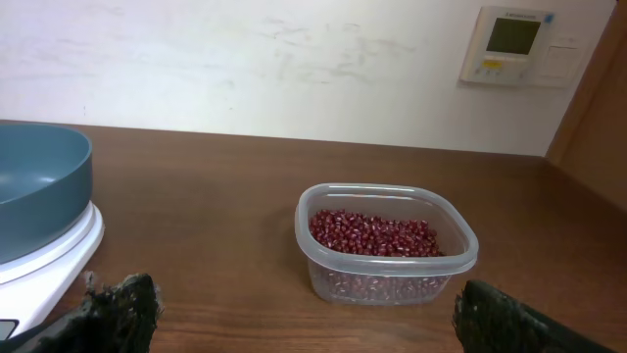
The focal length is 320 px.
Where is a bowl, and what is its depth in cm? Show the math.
Pixel: (364, 279)
Endpoints: (299, 244), (477, 244)
Apparent size = 477 − 299 = 178 px
Actual size ≈ 15.4 cm
Distance from the camera = focal length × actual size ÷ apparent size = 320 × 15.4 ÷ 178 = 27.7 cm
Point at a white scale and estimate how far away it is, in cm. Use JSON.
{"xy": [37, 276], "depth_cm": 26.3}
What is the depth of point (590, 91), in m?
0.60
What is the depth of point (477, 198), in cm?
50.1
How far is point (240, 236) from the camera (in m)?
0.37
